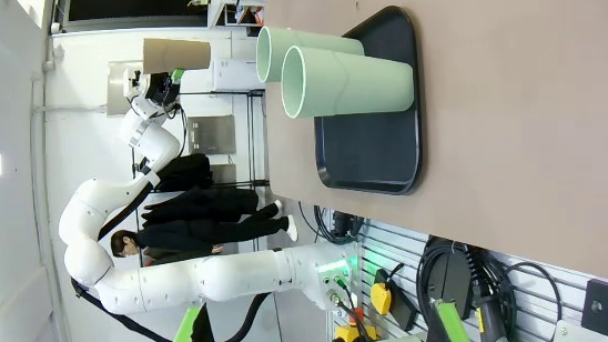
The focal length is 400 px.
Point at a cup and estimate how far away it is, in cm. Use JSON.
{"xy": [324, 83], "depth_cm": 43.9}
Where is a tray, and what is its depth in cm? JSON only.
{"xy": [366, 151], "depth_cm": 63.5}
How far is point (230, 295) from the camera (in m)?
0.931
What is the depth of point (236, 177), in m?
4.325
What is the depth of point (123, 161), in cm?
379.3
